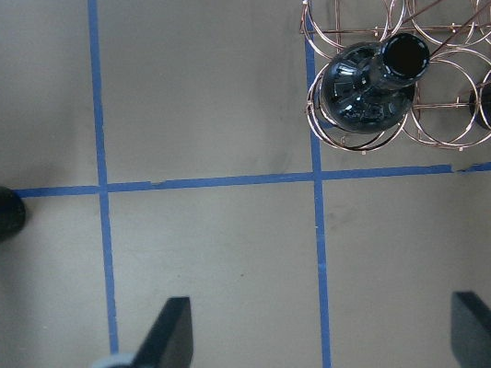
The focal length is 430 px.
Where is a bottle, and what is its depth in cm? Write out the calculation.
Pixel: (368, 91)
Edge pixels: (331, 62), (412, 97)
Span in pixels = √((412 - 331)² + (97 - 62)²) = 88 px
Actual span ≈ 6.7 cm
Distance from the camera = focal length × actual span / span in pixels = 430 × 6.7 / 88 = 32.7 cm
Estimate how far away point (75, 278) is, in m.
0.487
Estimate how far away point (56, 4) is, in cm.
47.8
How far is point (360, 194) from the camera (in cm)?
48.5
